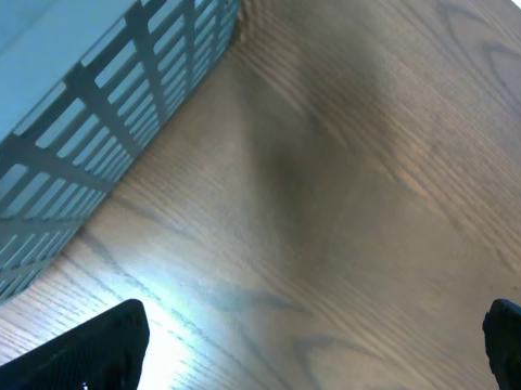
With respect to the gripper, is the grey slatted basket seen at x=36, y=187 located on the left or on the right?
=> left
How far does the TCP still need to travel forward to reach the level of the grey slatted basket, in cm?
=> 9.6
